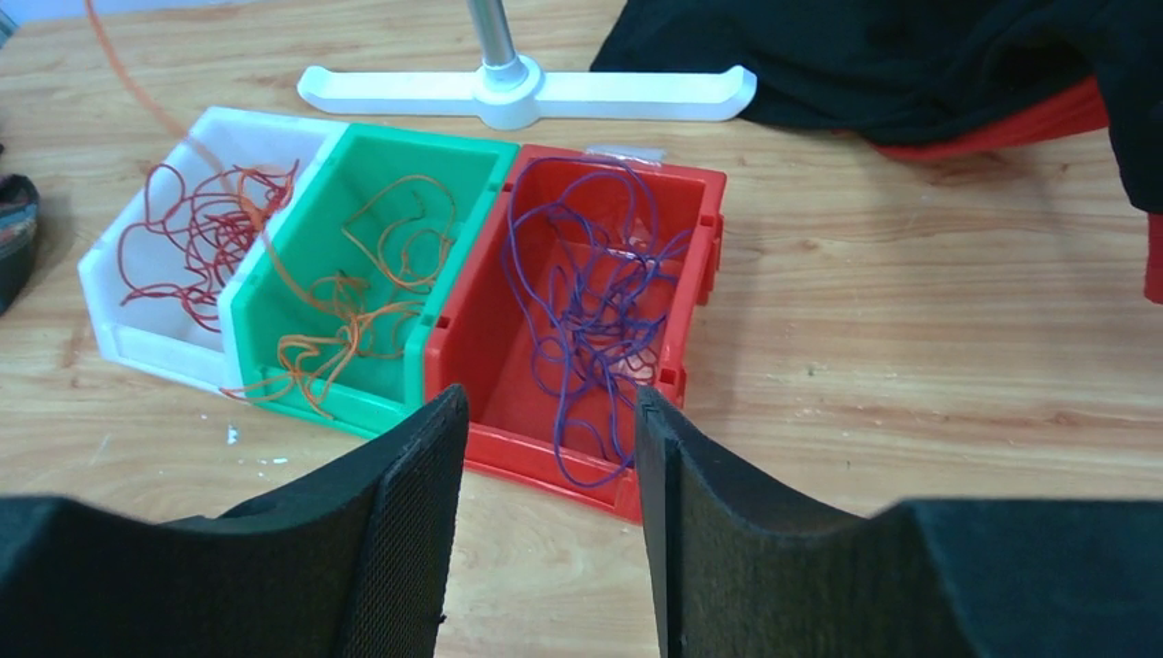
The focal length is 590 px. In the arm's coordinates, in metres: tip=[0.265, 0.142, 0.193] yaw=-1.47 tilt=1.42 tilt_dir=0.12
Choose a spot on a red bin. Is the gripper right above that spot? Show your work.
Red bin: at (715, 233)
Going straight down, the gripper lands at: (621, 545)
Gap right in the image ≈ 0.060 m
Gap up in the image ≈ 0.133 m
Image right, in the arm's axes = (cos(yaw), sin(yaw)) = (cos(-1.47), sin(-1.47)) = (0.101, -0.995)
Image up, in the arm's axes = (-sin(yaw), cos(yaw)) = (0.995, 0.101)
Move = gap right · image right + gap up · image up = 0.060 · (0.101, -0.995) + 0.133 · (0.995, 0.101) = (0.138, -0.046) m
Target = tip + move = (0.265, 0.142) + (0.138, -0.046) = (0.403, 0.096) m
Length of the move = √(0.138² + (-0.046)²) = 0.145 m
Lined up (within 0.02 m)? 0.145 ≥ 0.02, so no
